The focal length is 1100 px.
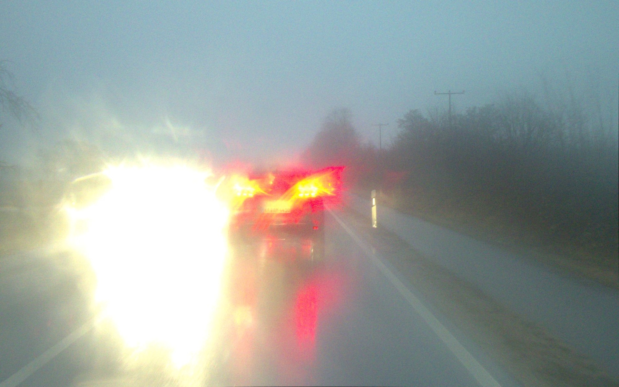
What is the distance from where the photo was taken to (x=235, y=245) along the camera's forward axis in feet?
61.8

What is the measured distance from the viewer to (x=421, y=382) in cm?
788

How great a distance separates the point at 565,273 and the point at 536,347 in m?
9.47

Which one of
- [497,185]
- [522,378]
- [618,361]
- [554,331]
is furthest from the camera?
[497,185]

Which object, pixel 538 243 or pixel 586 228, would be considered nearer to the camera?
pixel 586 228

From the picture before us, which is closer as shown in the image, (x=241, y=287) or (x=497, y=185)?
(x=241, y=287)

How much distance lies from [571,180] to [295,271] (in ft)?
30.9

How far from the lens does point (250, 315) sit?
18826mm

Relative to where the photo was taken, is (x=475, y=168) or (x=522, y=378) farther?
(x=475, y=168)

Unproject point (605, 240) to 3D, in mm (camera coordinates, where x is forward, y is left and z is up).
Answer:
(23478, -6340, -1071)

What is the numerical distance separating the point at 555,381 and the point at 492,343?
81.6 inches

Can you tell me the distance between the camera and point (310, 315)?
61.3ft

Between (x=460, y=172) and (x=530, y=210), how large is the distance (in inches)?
594

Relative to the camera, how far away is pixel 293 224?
740 inches

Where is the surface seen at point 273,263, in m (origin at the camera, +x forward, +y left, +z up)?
(18.79, 0.57, -1.26)

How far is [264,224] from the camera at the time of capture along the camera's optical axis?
61.8 feet

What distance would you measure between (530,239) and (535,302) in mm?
13754

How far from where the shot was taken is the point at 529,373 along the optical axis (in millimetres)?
8884

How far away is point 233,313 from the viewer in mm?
18785

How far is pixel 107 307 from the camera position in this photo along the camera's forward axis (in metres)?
11.5

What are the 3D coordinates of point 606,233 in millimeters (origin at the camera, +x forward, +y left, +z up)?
(23496, -6358, -926)

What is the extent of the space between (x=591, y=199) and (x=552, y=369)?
633 inches

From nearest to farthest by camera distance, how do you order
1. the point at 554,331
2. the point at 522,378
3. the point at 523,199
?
the point at 522,378 < the point at 554,331 < the point at 523,199
